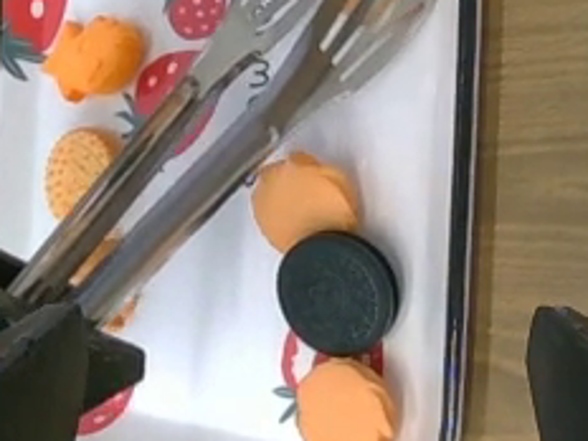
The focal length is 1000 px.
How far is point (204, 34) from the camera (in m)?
0.426
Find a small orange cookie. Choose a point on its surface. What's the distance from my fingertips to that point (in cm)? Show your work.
Where the fingertips would meet: pixel (300, 294), depth ≈ 14.9 cm
Small orange cookie: pixel (305, 198), depth ≈ 36.4 cm
Forward = object depth - fingertip depth = 36.4 - 14.9 = 21.5 cm
Right of the fingertips ≈ 0.0 cm
Down from the fingertips ≈ -1.1 cm
Total distance = √(forward² + right² + down²) = √(21.5² + 0.0² + (-1.1)²) = 21.5 cm
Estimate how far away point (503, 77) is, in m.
0.345
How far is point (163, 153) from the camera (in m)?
0.325
